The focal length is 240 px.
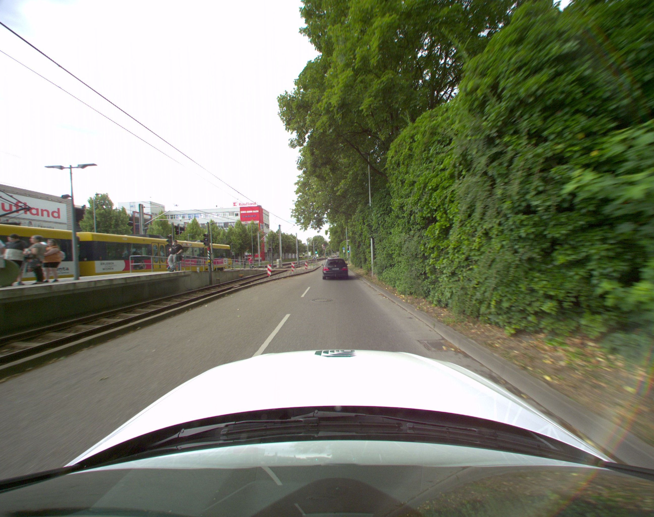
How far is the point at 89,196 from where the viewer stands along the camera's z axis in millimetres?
33407

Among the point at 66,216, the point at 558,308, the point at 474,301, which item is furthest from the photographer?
the point at 66,216

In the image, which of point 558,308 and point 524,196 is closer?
point 524,196

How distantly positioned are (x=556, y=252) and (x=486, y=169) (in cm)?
144

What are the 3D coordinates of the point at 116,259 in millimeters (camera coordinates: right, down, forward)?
(-14927, 169, 16958)

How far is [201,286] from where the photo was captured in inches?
612

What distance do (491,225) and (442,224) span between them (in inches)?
50.9

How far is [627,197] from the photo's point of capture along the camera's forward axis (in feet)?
7.37

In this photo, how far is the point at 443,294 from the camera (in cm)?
558

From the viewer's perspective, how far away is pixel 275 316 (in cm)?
642

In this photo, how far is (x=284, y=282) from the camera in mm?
15248

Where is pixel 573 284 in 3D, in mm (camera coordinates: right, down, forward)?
(3141, 346, 3177)

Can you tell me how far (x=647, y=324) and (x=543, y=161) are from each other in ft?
6.73

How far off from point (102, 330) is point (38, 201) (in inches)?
1784

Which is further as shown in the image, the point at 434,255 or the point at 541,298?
the point at 434,255

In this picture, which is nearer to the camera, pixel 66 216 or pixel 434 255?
pixel 434 255

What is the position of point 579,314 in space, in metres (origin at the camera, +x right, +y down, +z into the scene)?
(3.24, 0.75, 3.20)

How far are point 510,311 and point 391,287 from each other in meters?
6.52

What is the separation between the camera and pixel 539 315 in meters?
3.61

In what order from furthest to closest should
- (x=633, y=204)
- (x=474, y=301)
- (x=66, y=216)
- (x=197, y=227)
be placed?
(x=197, y=227), (x=66, y=216), (x=474, y=301), (x=633, y=204)

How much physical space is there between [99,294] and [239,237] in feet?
206

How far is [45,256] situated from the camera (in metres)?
7.55

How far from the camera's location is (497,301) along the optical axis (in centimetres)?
404
